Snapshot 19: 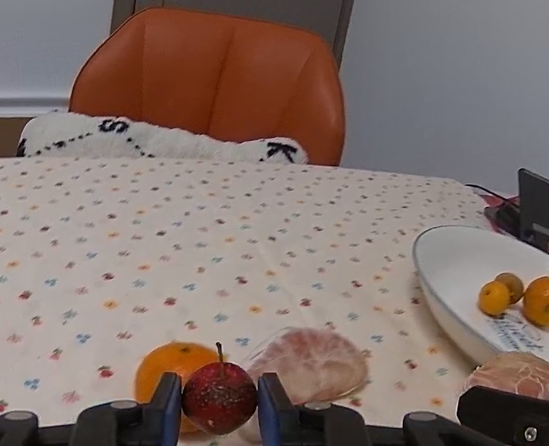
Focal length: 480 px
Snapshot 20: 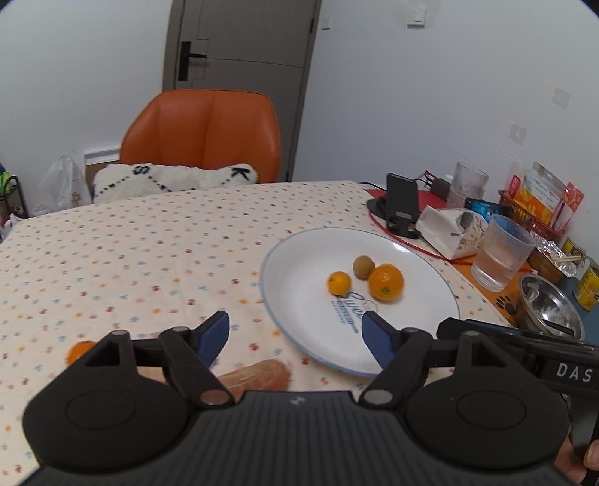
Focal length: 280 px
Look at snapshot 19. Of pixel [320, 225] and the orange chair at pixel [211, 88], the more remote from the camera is the orange chair at pixel [211, 88].
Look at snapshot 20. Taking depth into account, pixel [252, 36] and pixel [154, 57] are 56.9 cm apart.
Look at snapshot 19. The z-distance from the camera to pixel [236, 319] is 28.1 cm.
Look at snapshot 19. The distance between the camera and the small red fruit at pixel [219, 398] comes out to 13.5 cm.
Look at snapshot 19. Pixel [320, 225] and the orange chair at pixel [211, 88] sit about 50.4 cm from each other.
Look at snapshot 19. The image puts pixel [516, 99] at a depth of 109.7 cm.
